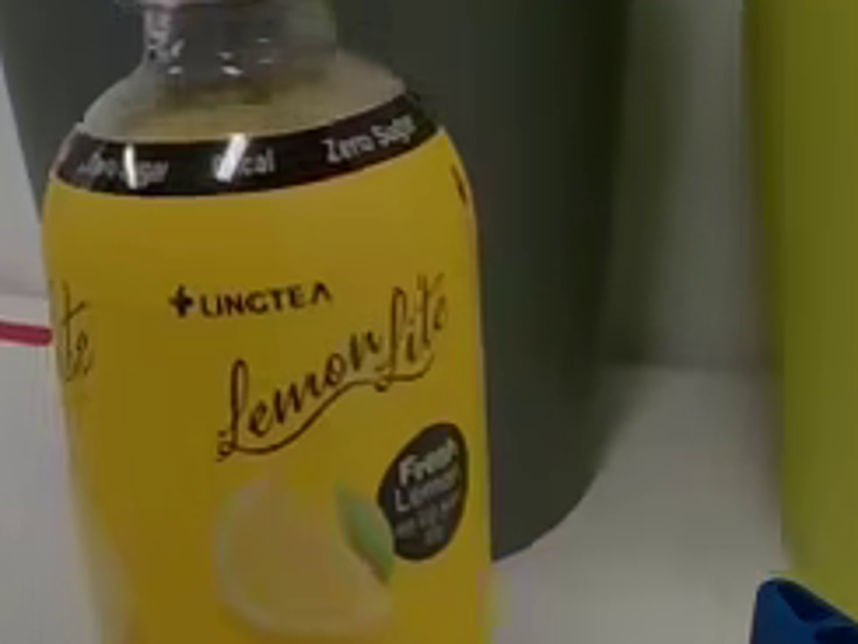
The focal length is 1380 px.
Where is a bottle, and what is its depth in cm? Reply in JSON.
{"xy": [267, 316], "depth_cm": 17.2}
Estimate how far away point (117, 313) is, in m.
0.18
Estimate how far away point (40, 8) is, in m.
0.35
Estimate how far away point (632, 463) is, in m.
0.43
